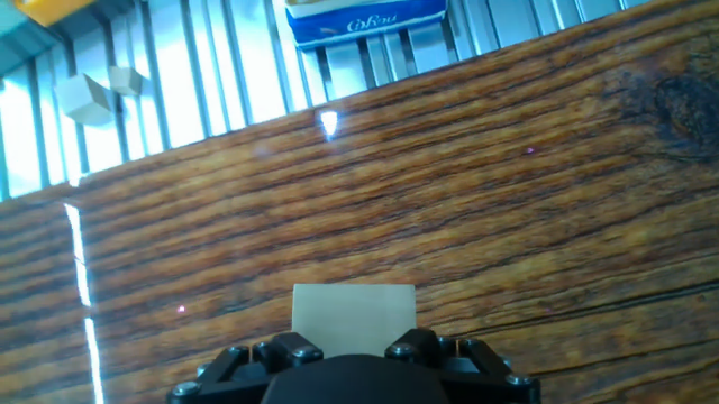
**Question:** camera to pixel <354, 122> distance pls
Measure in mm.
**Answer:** about 467 mm

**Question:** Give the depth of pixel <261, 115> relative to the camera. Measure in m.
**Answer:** about 0.475 m

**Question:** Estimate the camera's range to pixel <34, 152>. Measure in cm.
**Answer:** about 48.2 cm

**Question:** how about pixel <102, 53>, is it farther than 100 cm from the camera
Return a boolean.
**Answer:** false

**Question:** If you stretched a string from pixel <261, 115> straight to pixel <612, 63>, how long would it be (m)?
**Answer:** about 0.324 m

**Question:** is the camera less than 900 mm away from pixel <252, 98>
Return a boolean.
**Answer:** true

